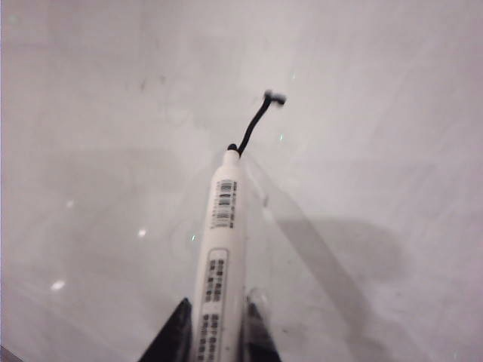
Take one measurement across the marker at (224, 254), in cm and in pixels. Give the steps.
Physical span ~ 1.4 cm
Edges: (200, 252), (244, 257)
Span in the image = sqrt((244 - 200)**2 + (257 - 252)**2) = 44 px
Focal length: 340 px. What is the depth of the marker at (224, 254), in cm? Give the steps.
Depth = focal length * physical span / span in the image = 340 * 1.4 / 44 = 10.8 cm
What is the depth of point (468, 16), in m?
0.118
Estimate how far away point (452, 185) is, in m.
0.133
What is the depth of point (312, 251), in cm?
16.4
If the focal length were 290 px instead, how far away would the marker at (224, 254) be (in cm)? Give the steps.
Depth = focal length * physical span / span in the image = 290 * 1.4 / 44 = 9.2 cm
